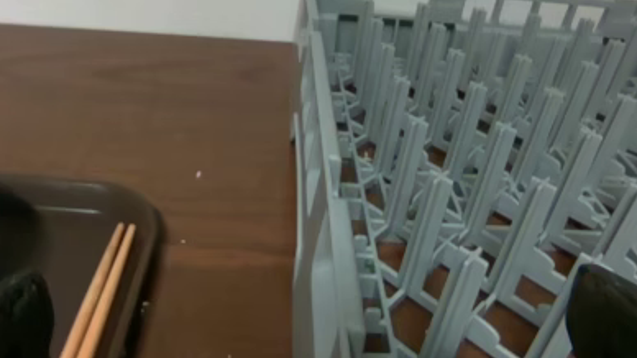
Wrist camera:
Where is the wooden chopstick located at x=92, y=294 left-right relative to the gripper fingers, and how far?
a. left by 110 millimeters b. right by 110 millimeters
a.

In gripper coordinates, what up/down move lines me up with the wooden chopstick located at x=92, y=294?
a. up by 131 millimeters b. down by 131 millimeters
b.

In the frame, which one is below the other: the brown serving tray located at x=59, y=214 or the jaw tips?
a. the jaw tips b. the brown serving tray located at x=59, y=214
a.

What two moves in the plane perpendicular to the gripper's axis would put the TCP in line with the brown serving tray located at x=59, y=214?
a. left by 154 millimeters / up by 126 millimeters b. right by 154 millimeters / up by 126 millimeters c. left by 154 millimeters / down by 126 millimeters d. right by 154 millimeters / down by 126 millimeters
c.

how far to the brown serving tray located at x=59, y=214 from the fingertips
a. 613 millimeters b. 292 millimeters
b.

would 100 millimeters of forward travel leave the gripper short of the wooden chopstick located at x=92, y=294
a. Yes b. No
a.

